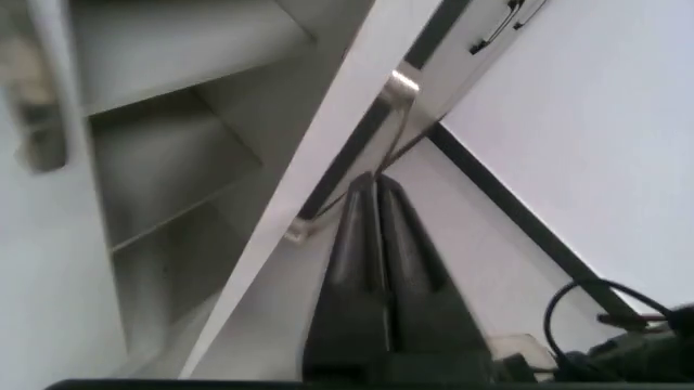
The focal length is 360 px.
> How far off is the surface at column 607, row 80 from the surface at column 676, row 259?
56.8 centimeters
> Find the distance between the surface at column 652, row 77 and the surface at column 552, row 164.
34.6 centimeters
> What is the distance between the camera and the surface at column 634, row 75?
96.4 centimeters
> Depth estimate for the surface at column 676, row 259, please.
102.2 centimeters
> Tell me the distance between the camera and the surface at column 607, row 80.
100.5 centimeters
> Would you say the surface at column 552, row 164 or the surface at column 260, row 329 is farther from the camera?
the surface at column 552, row 164
